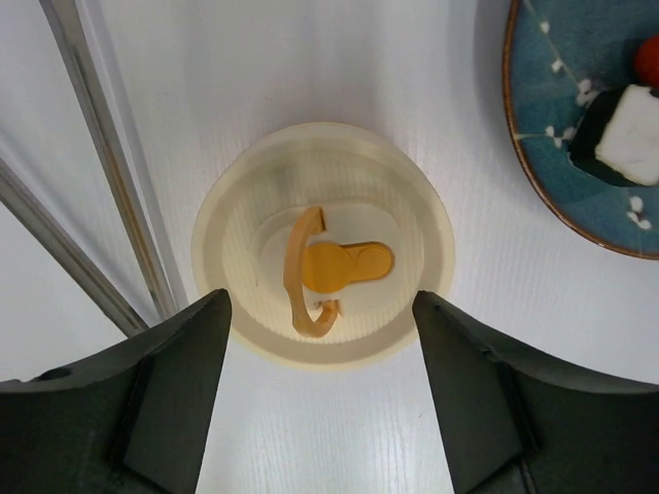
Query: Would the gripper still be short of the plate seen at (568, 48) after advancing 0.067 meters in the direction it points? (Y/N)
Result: Y
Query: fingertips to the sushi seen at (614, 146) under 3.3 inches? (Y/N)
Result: N
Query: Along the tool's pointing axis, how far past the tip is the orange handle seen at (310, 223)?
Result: around 34 millimeters
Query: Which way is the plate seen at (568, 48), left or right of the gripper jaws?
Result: right
